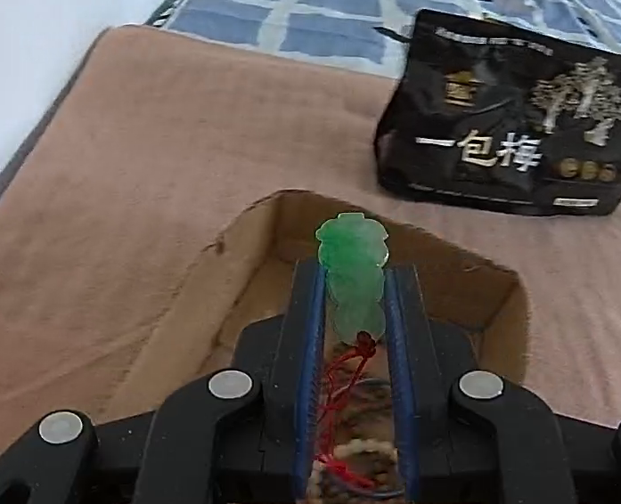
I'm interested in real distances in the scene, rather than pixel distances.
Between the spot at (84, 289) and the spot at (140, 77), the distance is 24 cm.
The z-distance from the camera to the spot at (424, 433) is 8 cm.
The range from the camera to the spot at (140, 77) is 48 cm.
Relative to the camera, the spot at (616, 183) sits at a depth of 43 cm.
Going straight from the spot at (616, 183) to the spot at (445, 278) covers 22 cm.
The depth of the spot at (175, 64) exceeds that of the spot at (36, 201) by 14 cm.
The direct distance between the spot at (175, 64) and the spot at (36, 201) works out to 21 cm.
